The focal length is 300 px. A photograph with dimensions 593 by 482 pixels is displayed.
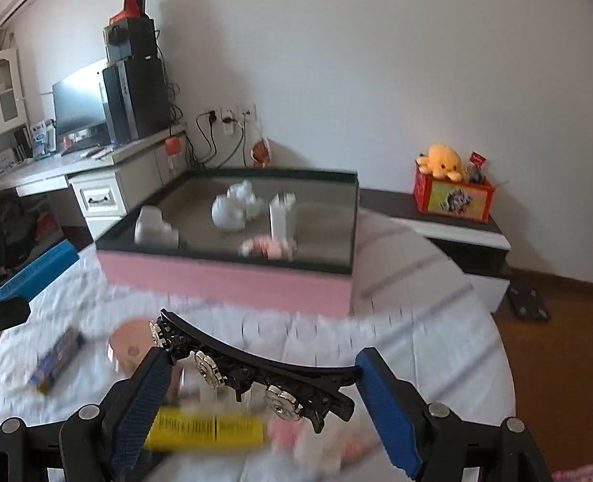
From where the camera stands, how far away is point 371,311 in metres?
0.26

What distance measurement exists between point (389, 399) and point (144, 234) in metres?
0.31

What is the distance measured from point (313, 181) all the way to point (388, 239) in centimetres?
14.4

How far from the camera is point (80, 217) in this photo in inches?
72.12

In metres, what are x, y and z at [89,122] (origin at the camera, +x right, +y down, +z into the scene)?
(-1.083, -0.687, 1.234)

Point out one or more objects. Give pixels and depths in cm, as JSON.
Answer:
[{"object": "blue highlighter", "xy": [35, 268], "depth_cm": 13.6}, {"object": "rose-gold jar", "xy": [132, 340], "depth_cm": 17.6}, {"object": "black hair clip", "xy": [253, 369], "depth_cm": 9.9}, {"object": "blue-and-gold case", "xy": [60, 360], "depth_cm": 19.1}, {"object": "yellow highlighter", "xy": [209, 430], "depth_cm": 15.3}]

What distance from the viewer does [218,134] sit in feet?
4.39

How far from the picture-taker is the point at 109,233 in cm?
30.2

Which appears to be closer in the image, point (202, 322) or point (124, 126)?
point (202, 322)

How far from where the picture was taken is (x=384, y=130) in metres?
1.21

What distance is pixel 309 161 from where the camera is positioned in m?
1.35

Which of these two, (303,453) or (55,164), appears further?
(55,164)

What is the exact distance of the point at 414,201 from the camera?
1234mm

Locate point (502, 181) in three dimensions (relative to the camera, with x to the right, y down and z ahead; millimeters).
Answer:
(1004, -315, 1171)

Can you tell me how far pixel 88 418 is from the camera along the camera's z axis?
0.182ft

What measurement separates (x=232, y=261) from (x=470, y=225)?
1115 mm

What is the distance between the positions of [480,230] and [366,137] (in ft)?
2.03
